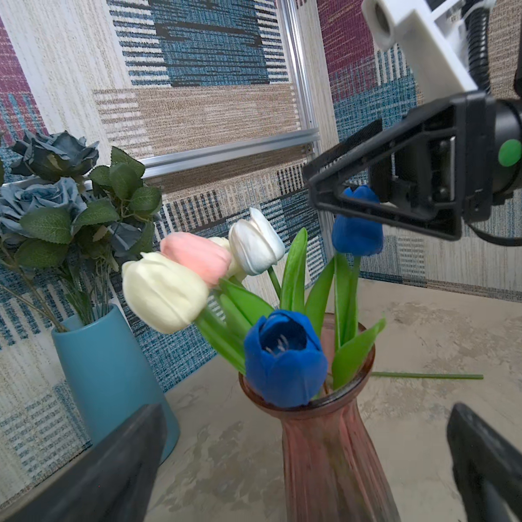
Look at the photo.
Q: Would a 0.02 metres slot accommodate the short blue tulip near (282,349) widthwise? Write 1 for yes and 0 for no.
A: 0
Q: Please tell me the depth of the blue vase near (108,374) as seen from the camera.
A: The blue vase near (108,374) sits about 0.361 metres away.
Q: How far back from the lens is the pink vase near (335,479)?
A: The camera is 0.207 metres from the pink vase near (335,479).
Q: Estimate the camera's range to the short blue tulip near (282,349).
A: Close to 0.109 metres.
